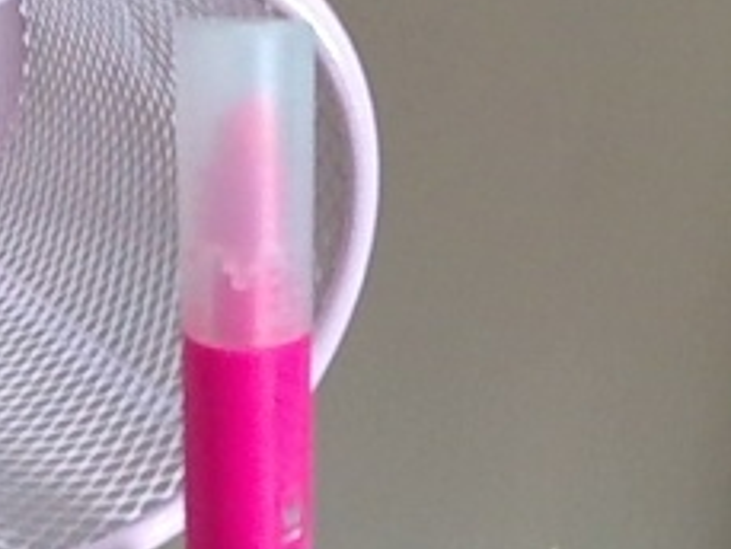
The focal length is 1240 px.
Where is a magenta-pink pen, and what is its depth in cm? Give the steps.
Location: (244, 75)
Edges: (186, 525), (311, 525)
Span in pixels = 311 - 186 = 125 px
True span ≈ 1.4 cm
Distance = focal length × true span / span in pixels = 1240 × 1.4 / 125 = 13.9 cm
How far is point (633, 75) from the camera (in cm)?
39.6
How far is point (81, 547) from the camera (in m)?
0.171
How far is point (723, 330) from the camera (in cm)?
52.4
